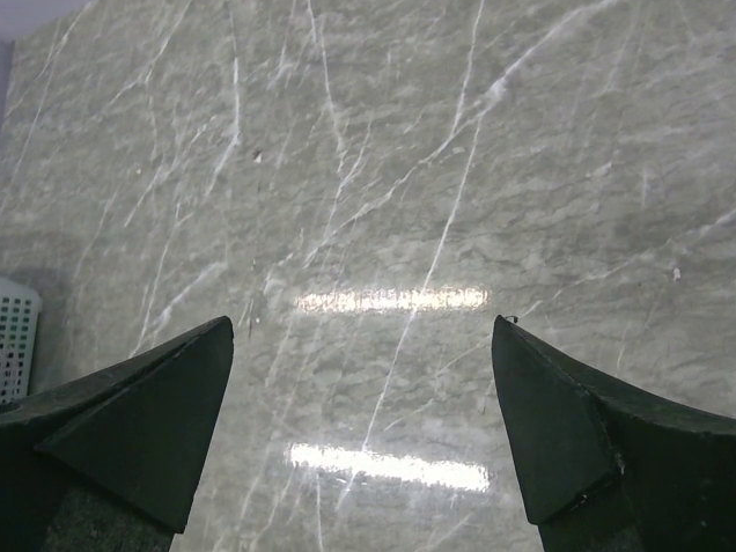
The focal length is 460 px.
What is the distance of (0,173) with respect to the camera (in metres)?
0.673

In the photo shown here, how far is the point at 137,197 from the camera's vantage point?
52.5 centimetres

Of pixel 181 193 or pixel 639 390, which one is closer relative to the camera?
pixel 639 390

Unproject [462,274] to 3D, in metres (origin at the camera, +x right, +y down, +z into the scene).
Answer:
(0.071, -0.001, 0.342)

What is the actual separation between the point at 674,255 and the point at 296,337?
0.950 feet

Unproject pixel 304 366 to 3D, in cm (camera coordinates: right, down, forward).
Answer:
(-5.4, 7.7, 39.1)

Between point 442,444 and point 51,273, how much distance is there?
53.4 centimetres

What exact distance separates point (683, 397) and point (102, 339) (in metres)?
0.548

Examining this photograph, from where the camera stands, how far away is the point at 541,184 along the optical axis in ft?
1.069

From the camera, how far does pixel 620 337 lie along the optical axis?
0.289 m

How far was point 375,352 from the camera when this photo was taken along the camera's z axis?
364 millimetres

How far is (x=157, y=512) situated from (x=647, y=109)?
351 millimetres

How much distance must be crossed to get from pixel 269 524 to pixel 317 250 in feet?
0.777

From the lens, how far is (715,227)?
0.275 metres

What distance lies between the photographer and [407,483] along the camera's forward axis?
33.7cm

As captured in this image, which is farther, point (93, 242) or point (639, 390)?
point (93, 242)

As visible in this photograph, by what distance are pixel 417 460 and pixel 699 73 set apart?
32.8cm

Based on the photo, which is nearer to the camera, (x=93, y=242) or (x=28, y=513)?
(x=28, y=513)

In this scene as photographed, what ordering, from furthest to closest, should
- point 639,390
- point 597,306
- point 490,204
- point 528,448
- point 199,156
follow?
1. point 199,156
2. point 490,204
3. point 597,306
4. point 528,448
5. point 639,390

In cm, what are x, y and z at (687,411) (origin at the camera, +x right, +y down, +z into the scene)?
(5.5, 2.3, 7.6)

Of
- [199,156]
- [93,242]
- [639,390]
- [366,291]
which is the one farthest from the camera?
[93,242]

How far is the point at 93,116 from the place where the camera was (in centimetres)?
58.9

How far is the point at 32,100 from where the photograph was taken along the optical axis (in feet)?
2.177
